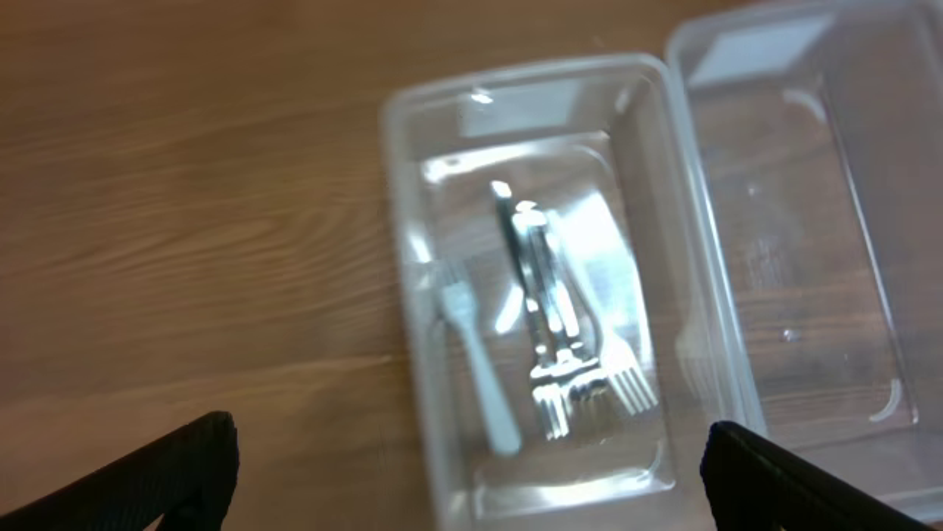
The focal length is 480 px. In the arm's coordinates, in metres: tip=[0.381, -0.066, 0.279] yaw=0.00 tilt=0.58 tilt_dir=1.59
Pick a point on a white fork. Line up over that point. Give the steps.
White fork: at (457, 294)
Where the gripper would land: (475, 357)
Gap right in the picture ≈ -0.015 m
Gap up in the picture ≈ 0.049 m
Picture right, in the arm's axes = (cos(yaw), sin(yaw)) = (cos(0.00), sin(0.00)) = (1.000, 0.000)
Picture up, in the arm's axes = (-sin(yaw), cos(yaw)) = (0.000, 1.000)
Move = gap right × picture right + gap up × picture up = -0.015 × (1.000, 0.000) + 0.049 × (0.000, 1.000) = (-0.015, 0.049) m
Goal = tip + move = (0.381, -0.066) + (-0.015, 0.049) = (0.366, -0.017) m
Distance to move = √((-0.015)² + 0.049²) = 0.051 m
Lined up before moving (within 0.02 m)? 0.051 ≥ 0.02, so no
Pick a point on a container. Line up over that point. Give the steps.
Container: at (731, 168)
Where the gripper would land: (475, 357)
Gap right in the picture ≈ 0.212 m
Gap up in the picture ≈ 0.155 m
Picture right, in the arm's axes = (cos(yaw), sin(yaw)) = (cos(0.00), sin(0.00)) = (1.000, 0.000)
Picture up, in the arm's axes = (-sin(yaw), cos(yaw)) = (0.000, 1.000)
Move = gap right × picture right + gap up × picture up = 0.212 × (1.000, 0.000) + 0.155 × (0.000, 1.000) = (0.212, 0.155) m
Goal = tip + move = (0.381, -0.066) + (0.212, 0.155) = (0.593, 0.089) m
Distance to move = √(0.212² + 0.155²) = 0.263 m
Lined up before moving (within 0.02 m)? 0.263 ≥ 0.02, so no
